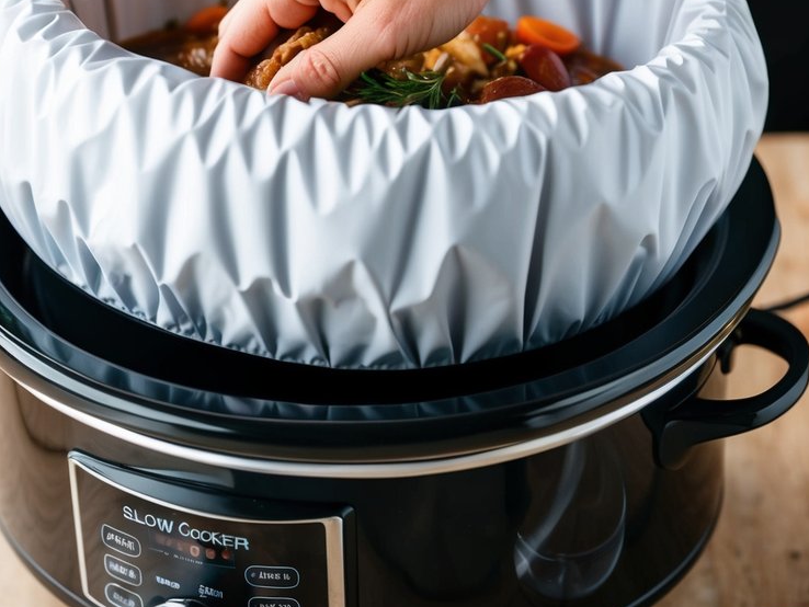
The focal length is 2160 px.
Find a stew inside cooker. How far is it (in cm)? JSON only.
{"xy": [418, 72], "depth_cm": 107.2}
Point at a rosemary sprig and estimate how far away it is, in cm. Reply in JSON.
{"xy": [405, 89], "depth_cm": 104.1}
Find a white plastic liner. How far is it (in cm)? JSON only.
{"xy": [360, 173], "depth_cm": 92.8}
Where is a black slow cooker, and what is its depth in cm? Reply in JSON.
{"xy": [351, 467], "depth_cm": 94.4}
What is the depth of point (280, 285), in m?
0.947
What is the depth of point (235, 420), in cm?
94.6
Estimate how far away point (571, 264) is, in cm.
96.6
